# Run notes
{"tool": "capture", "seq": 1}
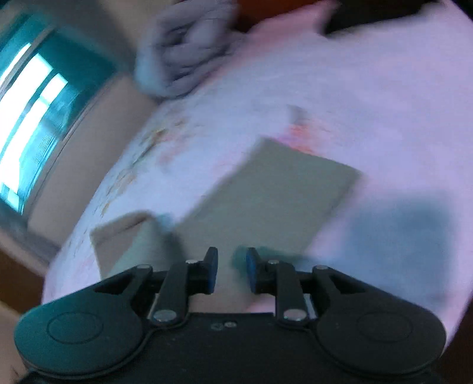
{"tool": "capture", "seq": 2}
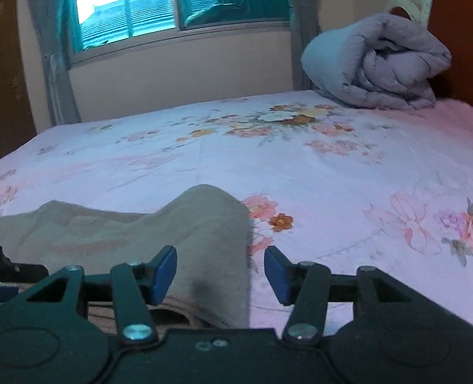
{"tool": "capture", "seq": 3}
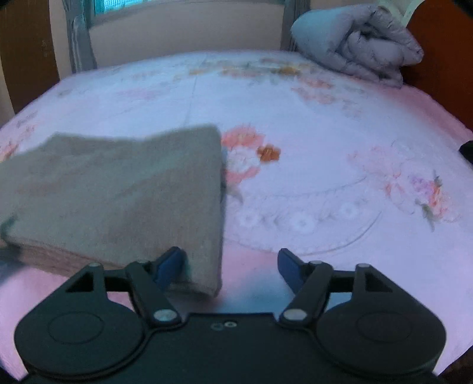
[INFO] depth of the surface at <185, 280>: 122 mm.
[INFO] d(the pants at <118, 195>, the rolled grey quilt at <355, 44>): 897 mm.
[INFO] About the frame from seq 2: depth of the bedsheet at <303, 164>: 481 mm.
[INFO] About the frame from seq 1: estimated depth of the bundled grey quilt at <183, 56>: 685 mm.
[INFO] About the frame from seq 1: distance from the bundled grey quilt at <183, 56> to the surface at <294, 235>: 810 mm.
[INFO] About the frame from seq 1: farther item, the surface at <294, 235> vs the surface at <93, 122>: The surface at <93, 122>.
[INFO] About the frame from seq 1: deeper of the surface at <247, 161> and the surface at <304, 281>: The surface at <247, 161>.
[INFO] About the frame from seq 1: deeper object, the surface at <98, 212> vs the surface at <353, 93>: The surface at <98, 212>.
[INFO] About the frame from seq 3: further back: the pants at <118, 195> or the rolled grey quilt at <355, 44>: The rolled grey quilt.
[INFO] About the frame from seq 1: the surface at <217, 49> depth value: 740 mm.
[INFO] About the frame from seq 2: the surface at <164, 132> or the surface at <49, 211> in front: The surface at <49, 211>.
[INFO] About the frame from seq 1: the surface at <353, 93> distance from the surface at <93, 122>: 1790 mm.
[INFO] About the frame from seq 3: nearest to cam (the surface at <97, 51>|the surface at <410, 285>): The surface at <410, 285>.
